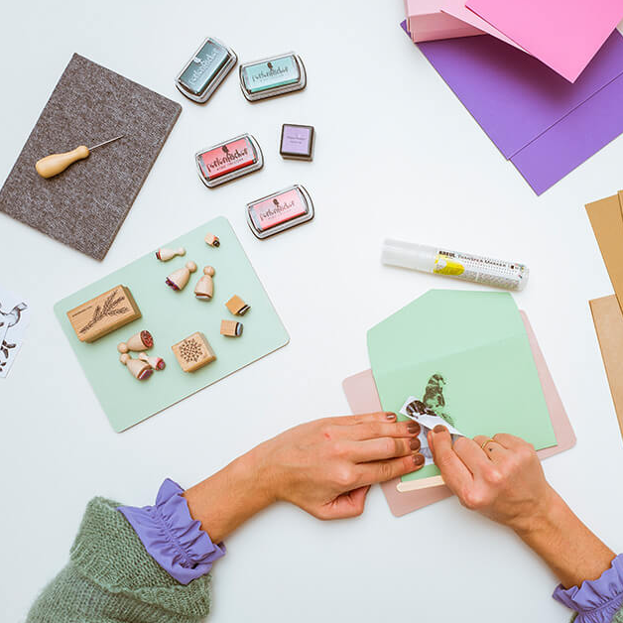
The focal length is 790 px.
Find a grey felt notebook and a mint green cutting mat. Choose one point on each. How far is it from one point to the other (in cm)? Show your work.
Grey felt notebook: pixel (93, 177), depth: about 80.5 cm
Mint green cutting mat: pixel (177, 325), depth: about 79.0 cm
Gap in the image plane: about 17.6 cm
Depth gap = 80.5 - 79.0 = 1.5 cm
Total distance = sqrt(gap in the image plane^2 + depth gap^2) = sqrt(17.6^2 + 1.5^2) = 17.7 cm
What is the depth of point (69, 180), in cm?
80.6
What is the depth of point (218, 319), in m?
0.790
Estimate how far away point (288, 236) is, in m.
0.799
